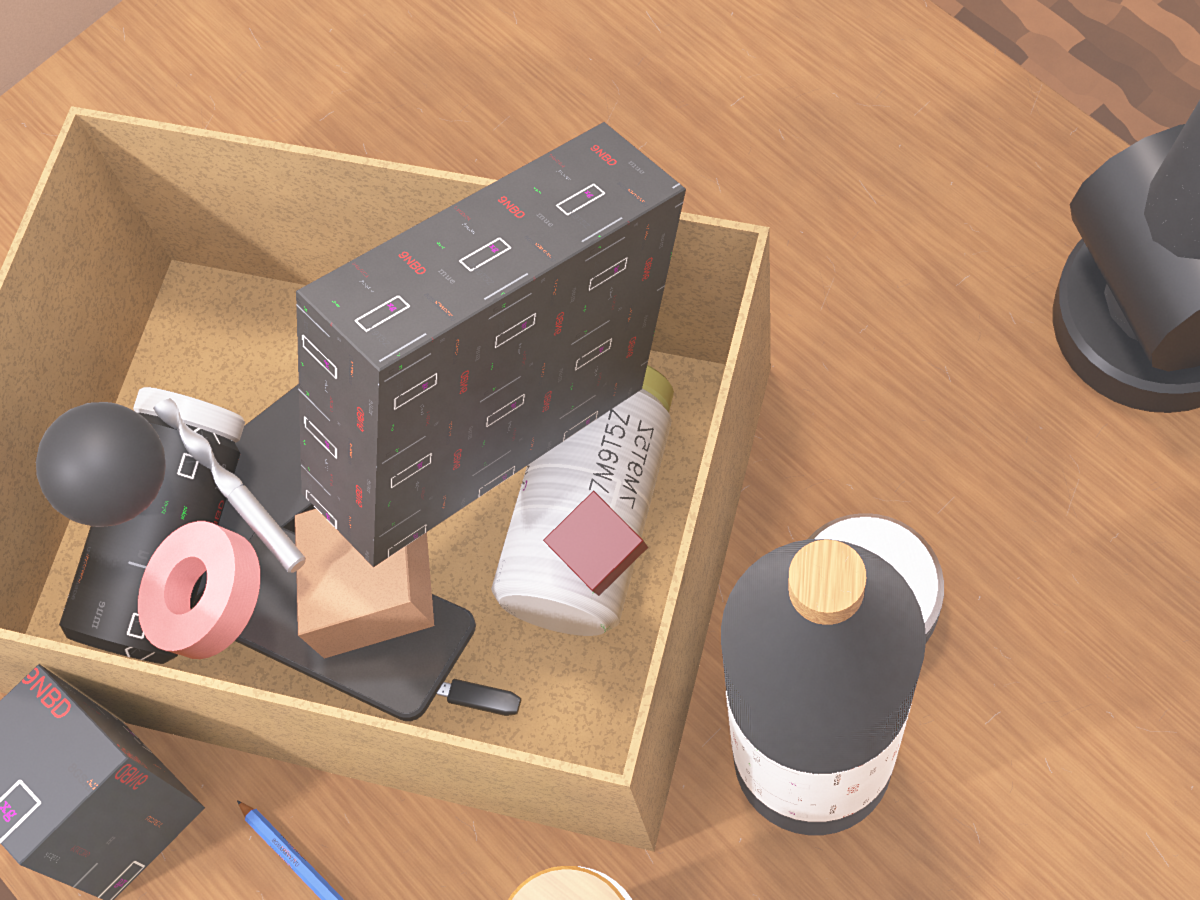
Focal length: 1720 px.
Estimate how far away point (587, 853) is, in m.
0.948
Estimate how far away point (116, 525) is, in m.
0.949
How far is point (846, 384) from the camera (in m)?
1.043
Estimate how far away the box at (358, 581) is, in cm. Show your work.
Physical size ~ 7.3 cm
Endpoints: (297, 584), (430, 578)
Apparent size = sqrt((430 - 297)**2 + (584 - 578)**2) = 133 px
Depth = focal length * physical size / apparent size = 1720 * 7.3 / 133 = 94.4 cm
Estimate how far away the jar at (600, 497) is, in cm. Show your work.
Physical size ~ 7.2 cm
Endpoints: (524, 478), (648, 510)
Apparent size = sqrt((648 - 524)**2 + (510 - 478)**2) = 128 px
Depth = focal length * physical size / apparent size = 1720 * 7.2 / 128 = 96.8 cm
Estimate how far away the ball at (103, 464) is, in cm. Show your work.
Physical size ~ 6.5 cm
Endpoints: (36, 464), (165, 464)
Apparent size = 165 - 36 = 129 px
Depth = focal length * physical size / apparent size = 1720 * 6.5 / 129 = 86.7 cm
